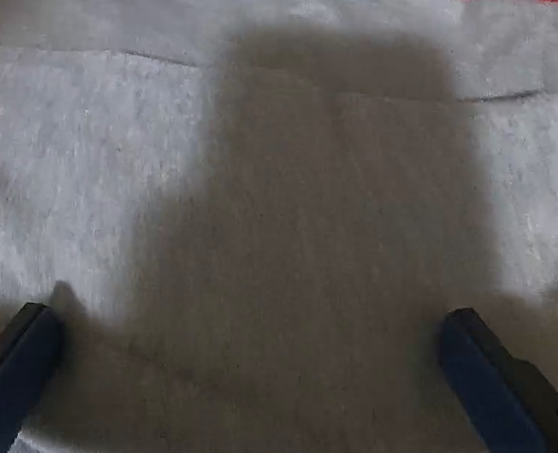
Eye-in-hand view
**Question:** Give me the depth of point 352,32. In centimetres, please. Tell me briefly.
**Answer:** The camera is separated from point 352,32 by 18.2 cm.

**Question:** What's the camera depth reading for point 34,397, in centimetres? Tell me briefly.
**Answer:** The distance from the camera to point 34,397 is 8.9 cm.

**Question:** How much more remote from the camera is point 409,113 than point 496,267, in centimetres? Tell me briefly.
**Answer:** The depth of point 409,113 exceeds that of point 496,267 by 2.8 cm.

